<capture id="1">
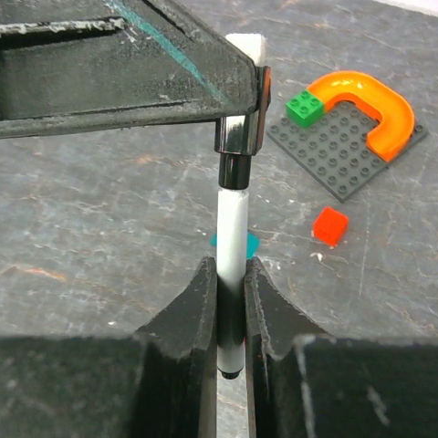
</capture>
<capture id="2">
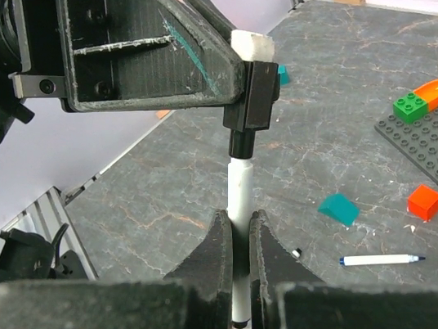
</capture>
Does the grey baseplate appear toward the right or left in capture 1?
right
